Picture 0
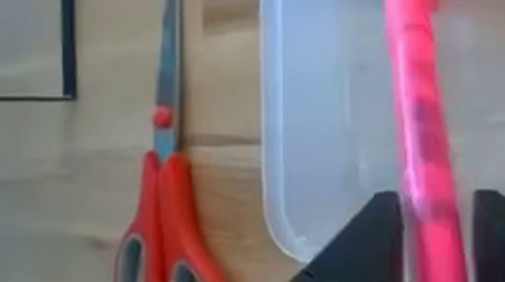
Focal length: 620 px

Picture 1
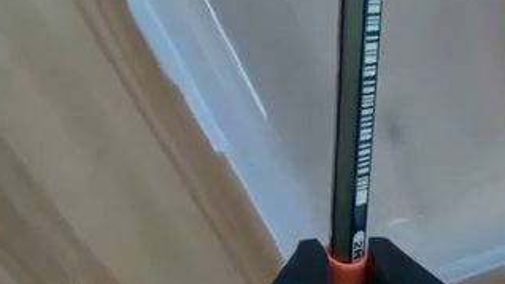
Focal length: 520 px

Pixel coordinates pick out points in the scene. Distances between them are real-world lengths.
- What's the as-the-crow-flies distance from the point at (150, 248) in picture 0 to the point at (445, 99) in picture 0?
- 15.4 cm.
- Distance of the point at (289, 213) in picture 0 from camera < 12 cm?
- No.
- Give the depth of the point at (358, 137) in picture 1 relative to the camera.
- 8.6 cm.
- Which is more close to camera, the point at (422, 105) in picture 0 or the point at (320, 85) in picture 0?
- The point at (422, 105) in picture 0.
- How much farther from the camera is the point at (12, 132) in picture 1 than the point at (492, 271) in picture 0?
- 10.8 cm.
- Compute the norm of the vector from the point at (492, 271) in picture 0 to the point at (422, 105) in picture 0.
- 4.0 cm.
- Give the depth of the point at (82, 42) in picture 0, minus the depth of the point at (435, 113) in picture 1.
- 16.4 cm.
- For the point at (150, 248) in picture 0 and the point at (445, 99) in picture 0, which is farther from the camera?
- The point at (150, 248) in picture 0.
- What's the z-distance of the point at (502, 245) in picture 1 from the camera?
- 19.6 cm.
